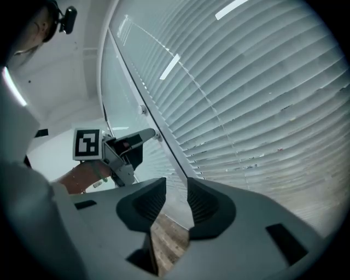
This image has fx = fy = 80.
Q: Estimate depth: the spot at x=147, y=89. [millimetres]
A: 252 millimetres
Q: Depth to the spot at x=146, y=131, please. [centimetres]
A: 21.0 centimetres
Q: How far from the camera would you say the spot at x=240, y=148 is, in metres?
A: 0.133 metres
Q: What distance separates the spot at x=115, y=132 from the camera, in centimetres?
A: 102.2 centimetres
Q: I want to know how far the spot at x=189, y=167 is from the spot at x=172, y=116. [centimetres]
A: 16.0 centimetres
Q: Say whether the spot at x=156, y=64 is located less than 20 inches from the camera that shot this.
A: yes
